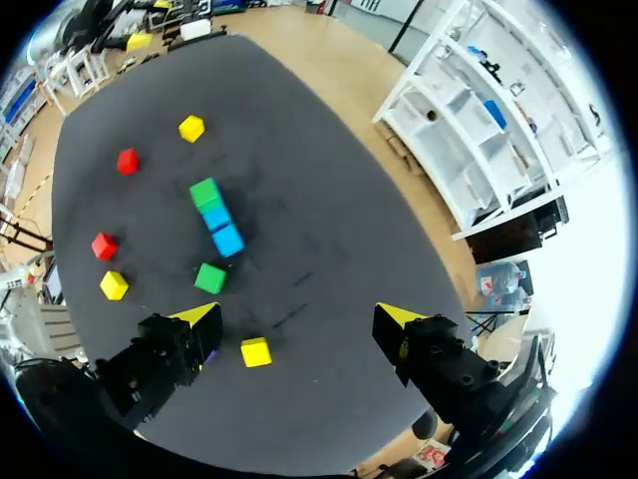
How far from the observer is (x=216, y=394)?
0.718 feet

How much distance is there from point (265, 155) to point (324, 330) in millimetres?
296

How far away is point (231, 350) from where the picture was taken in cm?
24.6

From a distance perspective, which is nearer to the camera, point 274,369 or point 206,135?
point 274,369

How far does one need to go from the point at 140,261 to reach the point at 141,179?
145mm

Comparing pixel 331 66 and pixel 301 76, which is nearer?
pixel 301 76

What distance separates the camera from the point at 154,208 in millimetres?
270

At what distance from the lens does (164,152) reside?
0.30 m

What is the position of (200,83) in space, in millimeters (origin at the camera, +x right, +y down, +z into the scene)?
(-247, -352, 358)

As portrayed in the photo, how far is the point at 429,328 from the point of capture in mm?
69

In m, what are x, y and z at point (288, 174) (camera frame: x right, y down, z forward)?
(-0.029, -0.096, 0.338)

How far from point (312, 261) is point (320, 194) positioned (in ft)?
0.37

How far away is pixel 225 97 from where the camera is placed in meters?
0.36

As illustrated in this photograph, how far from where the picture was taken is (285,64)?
4.860 ft

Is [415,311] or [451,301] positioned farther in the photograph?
[451,301]

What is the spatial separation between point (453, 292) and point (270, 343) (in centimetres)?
37.6

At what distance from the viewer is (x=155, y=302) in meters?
0.23

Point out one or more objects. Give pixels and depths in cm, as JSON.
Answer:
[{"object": "loose green cube", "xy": [210, 278], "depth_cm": 24.0}]
